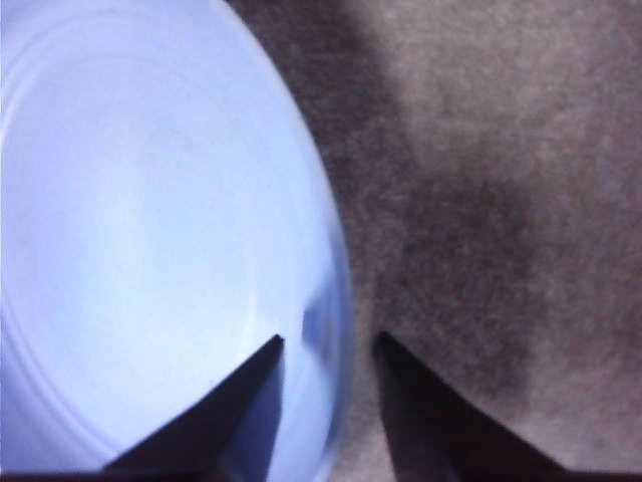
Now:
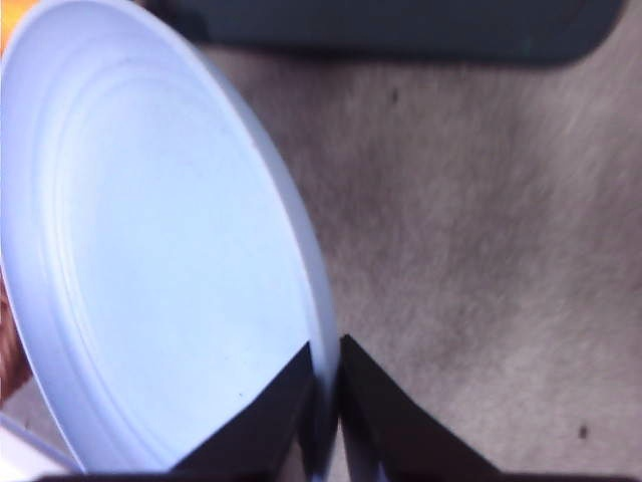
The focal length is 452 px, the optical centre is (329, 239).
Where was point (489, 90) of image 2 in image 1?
out of view
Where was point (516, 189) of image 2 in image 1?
[526, 129]
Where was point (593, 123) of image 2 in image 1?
out of view
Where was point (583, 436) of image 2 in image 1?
out of view
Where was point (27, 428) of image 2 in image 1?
out of view
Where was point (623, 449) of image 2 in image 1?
out of view
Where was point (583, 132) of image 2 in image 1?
out of view
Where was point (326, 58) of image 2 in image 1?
out of view
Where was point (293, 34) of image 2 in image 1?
out of view
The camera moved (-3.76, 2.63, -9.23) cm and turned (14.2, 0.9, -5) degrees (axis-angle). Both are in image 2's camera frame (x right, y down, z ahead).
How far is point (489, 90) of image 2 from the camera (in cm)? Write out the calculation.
In image 1: out of view, so can't triangulate
Depth by eye ≈ 20.2 cm
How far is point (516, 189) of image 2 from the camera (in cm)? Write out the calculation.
In image 1: (526, 129)
Lens distortion: small
With the camera's turn undone = (526, 129) rotated by (-14.2, -0.9, 5) degrees = (517, 260)
Shift in y = 260 - 189 = 71 px
Pixels from centre = 260 - 239 = 21 px
Depth = (focal length * move down - pixels from centre * move ahead) / shift = (452 * 2.63 - 21 * (-9.23)) / 71 = (1188.76 - (-193.83)) / 71 = 1382.59 / 71 = 19.5 cm
